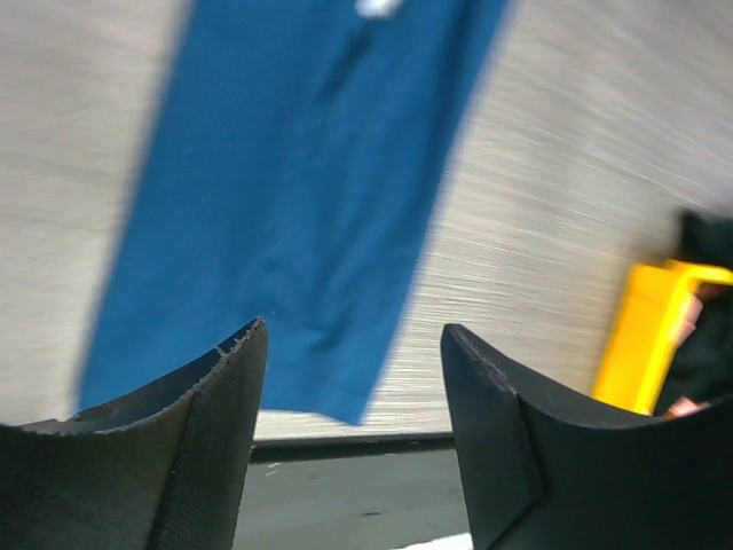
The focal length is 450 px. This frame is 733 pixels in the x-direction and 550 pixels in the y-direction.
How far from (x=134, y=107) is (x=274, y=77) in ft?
0.25

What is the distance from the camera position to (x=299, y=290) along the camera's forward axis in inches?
12.02

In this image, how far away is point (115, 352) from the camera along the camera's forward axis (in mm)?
259

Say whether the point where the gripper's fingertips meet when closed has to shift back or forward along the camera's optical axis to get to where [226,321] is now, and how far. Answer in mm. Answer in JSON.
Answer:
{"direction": "forward", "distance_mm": 137}

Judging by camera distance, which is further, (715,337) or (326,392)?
(715,337)

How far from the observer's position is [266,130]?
0.26 metres

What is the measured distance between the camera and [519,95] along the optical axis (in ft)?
1.15

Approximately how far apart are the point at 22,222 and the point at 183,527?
8.54 inches

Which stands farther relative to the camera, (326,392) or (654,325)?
(654,325)

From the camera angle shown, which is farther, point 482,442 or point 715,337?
point 715,337

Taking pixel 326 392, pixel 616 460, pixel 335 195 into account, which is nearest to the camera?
pixel 616 460

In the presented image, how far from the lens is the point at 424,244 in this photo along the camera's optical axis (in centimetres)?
34.3

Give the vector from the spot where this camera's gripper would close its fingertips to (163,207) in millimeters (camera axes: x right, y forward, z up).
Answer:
(-111, 102, 57)

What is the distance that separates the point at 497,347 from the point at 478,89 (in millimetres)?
228

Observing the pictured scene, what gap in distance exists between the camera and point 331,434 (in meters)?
0.36

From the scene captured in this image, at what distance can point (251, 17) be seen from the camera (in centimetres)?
24.3

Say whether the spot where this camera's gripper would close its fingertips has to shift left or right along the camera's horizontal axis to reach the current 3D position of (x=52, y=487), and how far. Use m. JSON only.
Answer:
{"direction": "left", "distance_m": 0.032}

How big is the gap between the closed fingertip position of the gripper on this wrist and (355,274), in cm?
17.3

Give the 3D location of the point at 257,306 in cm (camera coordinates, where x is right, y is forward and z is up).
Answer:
(-7.2, 29.4, -1.9)

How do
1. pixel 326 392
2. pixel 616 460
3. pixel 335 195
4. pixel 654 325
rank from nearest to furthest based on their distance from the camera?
pixel 616 460 → pixel 335 195 → pixel 326 392 → pixel 654 325

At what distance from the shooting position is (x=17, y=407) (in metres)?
0.25

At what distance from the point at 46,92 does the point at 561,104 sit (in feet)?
1.18

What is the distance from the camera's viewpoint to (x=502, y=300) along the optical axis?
408 mm

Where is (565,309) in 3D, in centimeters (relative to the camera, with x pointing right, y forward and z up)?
(20.1, 45.6, -3.3)

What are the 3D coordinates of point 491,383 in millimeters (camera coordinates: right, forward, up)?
(27, 96, -23)

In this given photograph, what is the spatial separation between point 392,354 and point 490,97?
0.698 ft
